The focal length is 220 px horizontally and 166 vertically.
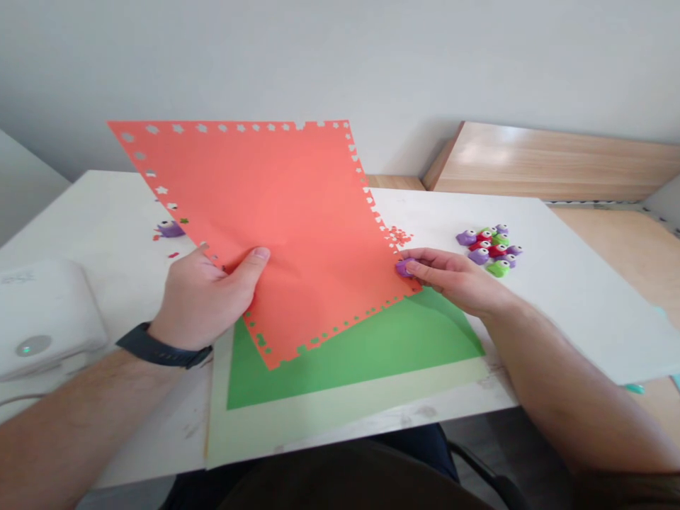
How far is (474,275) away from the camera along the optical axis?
0.739ft

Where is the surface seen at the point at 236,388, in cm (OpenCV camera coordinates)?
(-10.2, 17.4, 23.4)

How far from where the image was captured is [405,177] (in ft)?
3.32

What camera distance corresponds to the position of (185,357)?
0.631 ft

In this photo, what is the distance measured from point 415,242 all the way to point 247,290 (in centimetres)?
29.9

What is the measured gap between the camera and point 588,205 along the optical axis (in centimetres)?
123.0

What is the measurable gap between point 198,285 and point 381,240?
208 millimetres

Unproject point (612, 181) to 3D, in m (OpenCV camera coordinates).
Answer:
(1.692, -0.607, 1.192)

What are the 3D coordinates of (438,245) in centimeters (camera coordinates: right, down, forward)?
(18.6, -2.4, 39.6)

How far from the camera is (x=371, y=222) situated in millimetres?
291

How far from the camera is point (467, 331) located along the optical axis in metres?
0.29

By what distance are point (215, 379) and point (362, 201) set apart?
0.30 metres

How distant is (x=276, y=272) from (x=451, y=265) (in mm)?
204

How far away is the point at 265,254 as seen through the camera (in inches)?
9.70

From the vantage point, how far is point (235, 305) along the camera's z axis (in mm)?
206

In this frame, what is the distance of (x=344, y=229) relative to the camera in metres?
0.28

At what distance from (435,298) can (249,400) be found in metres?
0.26
